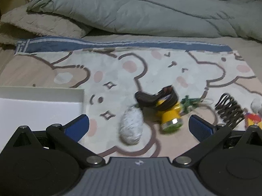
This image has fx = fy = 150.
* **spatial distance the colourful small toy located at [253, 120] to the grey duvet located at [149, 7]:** 64.3 centimetres.
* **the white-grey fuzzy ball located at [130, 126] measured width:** 5.1 centimetres.
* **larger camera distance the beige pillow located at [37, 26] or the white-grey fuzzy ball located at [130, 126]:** The beige pillow.
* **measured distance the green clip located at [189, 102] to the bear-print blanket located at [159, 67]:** 16.1 centimetres.
